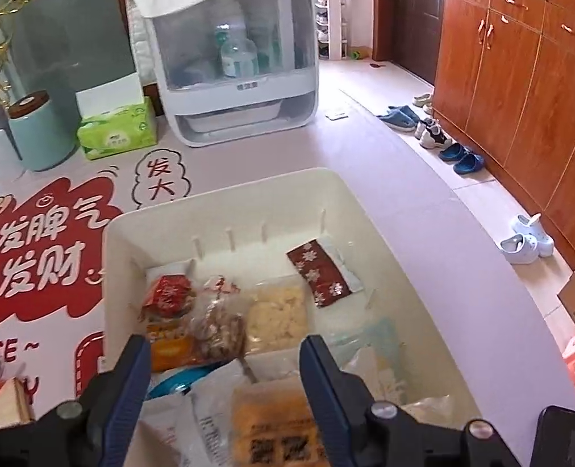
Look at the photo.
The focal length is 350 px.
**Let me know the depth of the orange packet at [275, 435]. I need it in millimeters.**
183 millimeters

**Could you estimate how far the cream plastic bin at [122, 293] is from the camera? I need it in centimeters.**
28.1 centimeters

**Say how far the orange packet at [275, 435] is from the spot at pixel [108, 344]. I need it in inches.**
5.4 inches

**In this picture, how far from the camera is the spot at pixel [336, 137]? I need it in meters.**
0.562 meters

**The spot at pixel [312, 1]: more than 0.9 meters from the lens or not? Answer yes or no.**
no

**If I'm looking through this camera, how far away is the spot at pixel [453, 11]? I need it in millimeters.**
1505 millimeters

